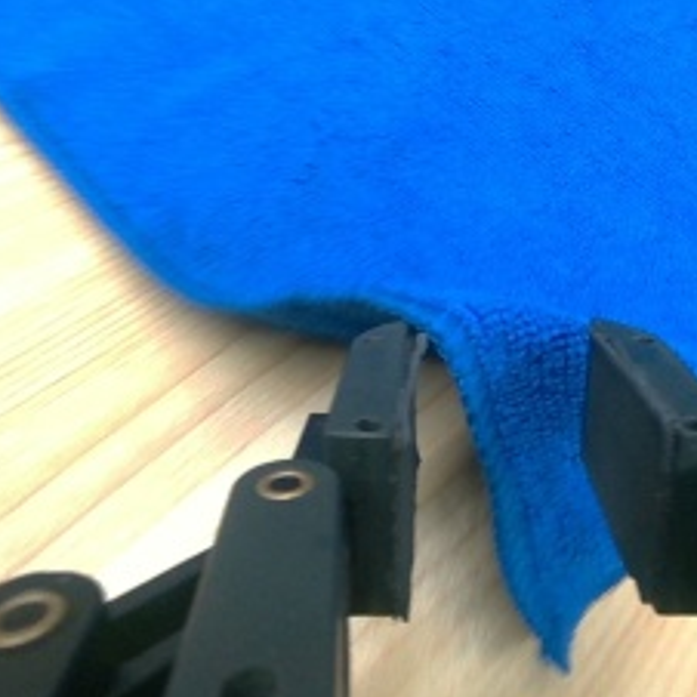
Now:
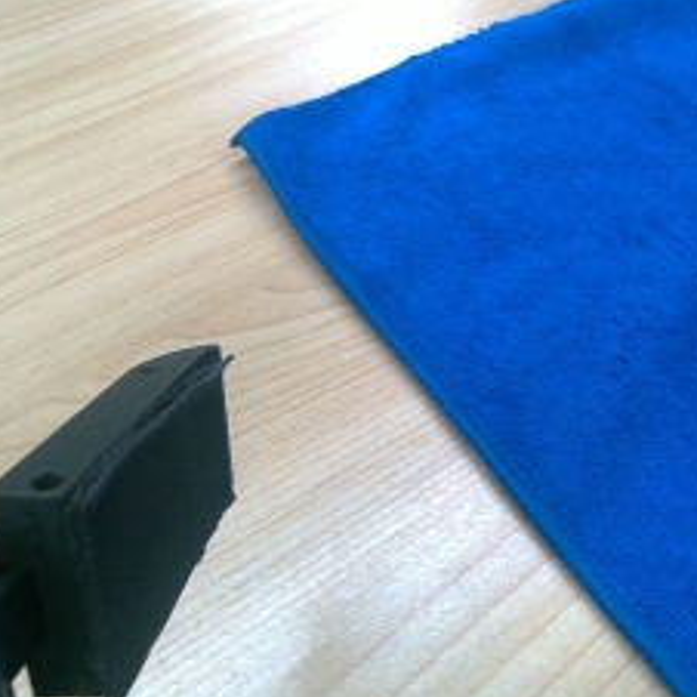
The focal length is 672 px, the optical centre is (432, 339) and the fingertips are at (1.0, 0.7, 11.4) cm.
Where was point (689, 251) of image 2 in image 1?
[408, 57]
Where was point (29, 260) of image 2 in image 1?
out of view
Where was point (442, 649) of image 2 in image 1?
[110, 489]
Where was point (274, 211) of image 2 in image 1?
out of view
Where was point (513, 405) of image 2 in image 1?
[178, 209]
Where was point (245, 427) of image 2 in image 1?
out of view
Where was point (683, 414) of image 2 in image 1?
[377, 214]
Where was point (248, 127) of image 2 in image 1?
out of view
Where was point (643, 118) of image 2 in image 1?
out of view
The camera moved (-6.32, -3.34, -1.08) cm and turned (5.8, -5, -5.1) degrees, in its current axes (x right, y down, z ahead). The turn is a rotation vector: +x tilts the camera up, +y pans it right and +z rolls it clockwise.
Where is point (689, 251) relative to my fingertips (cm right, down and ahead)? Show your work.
Match in image 1: (408, 57)
Lens distortion: small
Without the rotation = (408, 57) rotated by (-5.8, 5, 5.1) degrees = (488, 135)
Parallax in x = 488 - 689 = -201 px
Pixels from centre = 488 - 432 = 56 px
Depth = (focal length × move right - pixels from centre × move ahead) / parallax = (672 × (-6.32) - 56 × (-1.08)) / (-201) = (-4247.04 - (-60.48)) / (-201) = -4186.56 / (-201) = 20.8 cm
Right of the camera = (x - centre x) × depth / focal length = (689 - 432) × 20.8 / 672 = 8.0 cm
Down from the camera = (y - centre y) × depth / focal length = (251 - 339) × 20.8 / 672 = -2.7 cm
From the fingertips = (right, down, depth) - fingertips = (8.0, -2.7, 20.8) - (1.0, 0.7, 11.4) = (7.0, -3.4, 9.4) cm
Between the fingers? no
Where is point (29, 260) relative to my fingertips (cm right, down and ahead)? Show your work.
Match in image 1: out of view, so can't triangulate
Depth ≈ 20.7 cm
Right of the camera ≈ -12.6 cm
Down from the camera ≈ -2.5 cm
From the fingertips = (right, down, depth) - fingertips = (-12.6, -2.5, 20.7) - (1.0, 0.7, 11.4) = (-13.6, -3.2, 9.3) cm
Between the fingers? no
